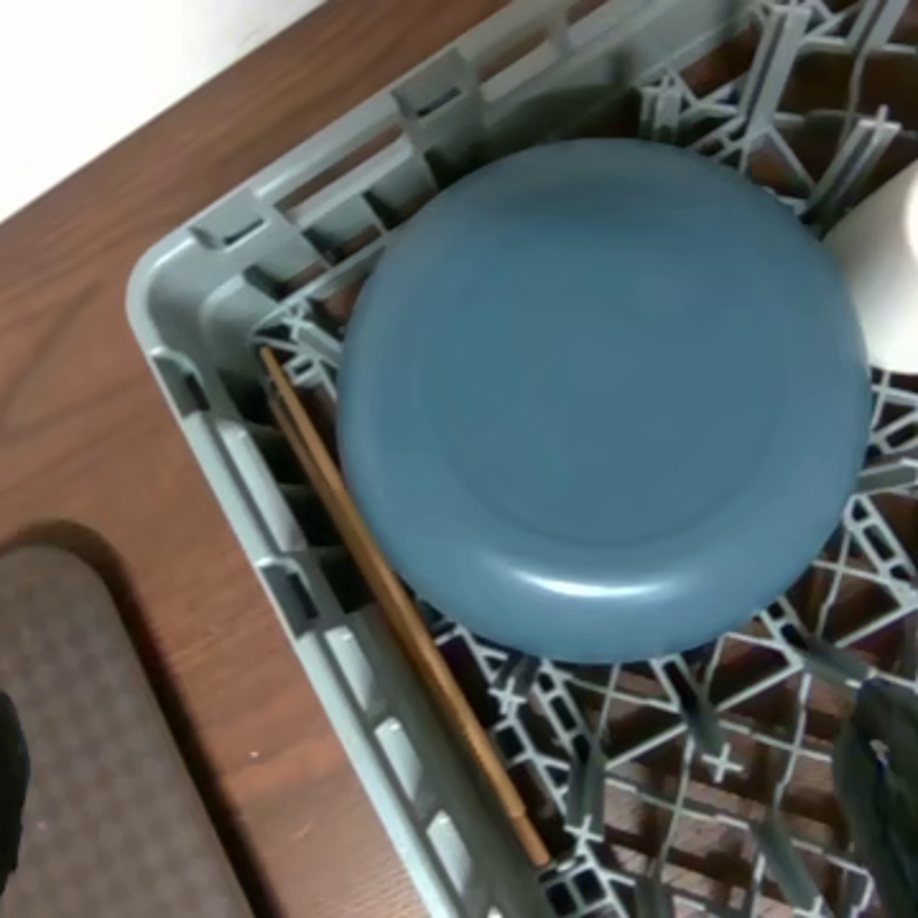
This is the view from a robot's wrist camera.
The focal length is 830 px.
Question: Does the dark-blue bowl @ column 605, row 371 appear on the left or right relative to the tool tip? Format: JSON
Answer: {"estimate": "right"}

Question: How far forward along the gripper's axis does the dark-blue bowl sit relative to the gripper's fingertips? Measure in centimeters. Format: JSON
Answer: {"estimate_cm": 18.8}

